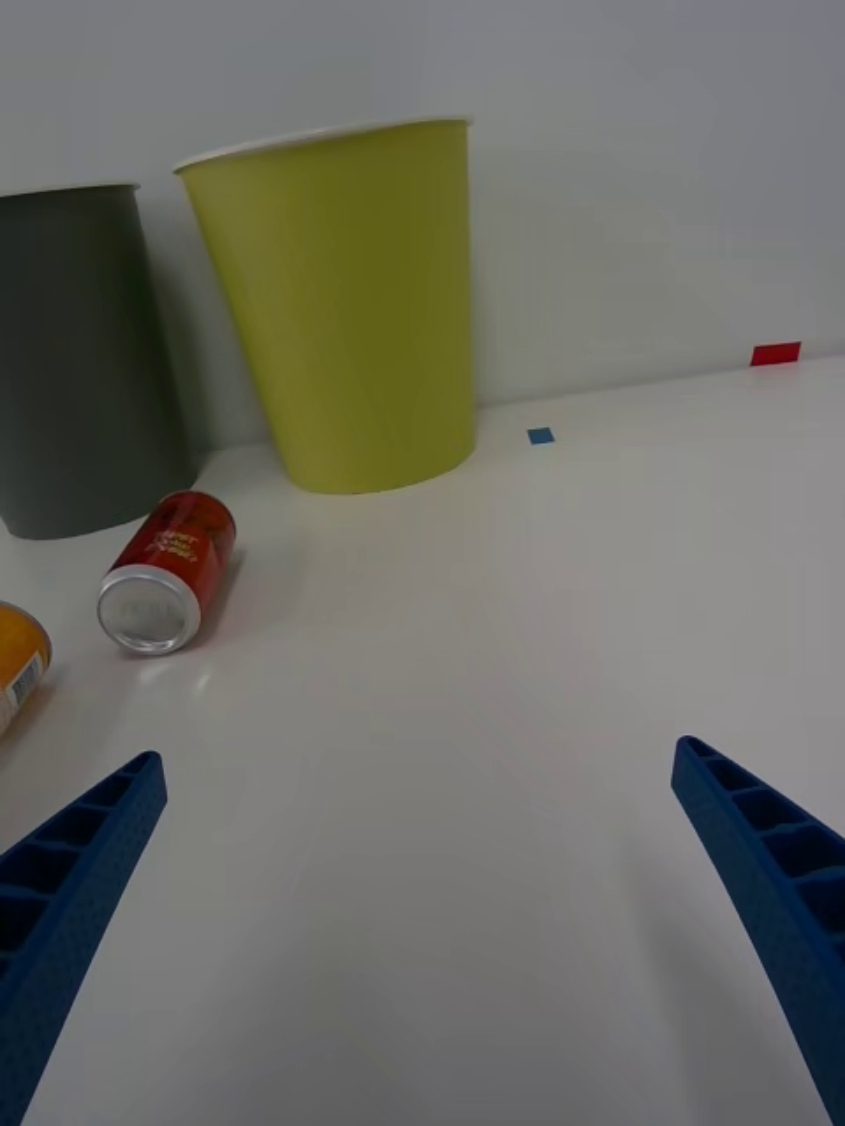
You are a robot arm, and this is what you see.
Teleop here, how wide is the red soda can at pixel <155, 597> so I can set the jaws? approx. 50 mm
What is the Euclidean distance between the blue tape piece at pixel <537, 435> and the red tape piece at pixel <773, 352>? approx. 269 mm
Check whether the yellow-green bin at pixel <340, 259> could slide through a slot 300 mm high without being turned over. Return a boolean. true
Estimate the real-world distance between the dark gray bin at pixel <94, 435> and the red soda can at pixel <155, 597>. approx. 224 mm
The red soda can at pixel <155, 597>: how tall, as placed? approx. 54 mm
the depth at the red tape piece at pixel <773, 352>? approx. 651 mm
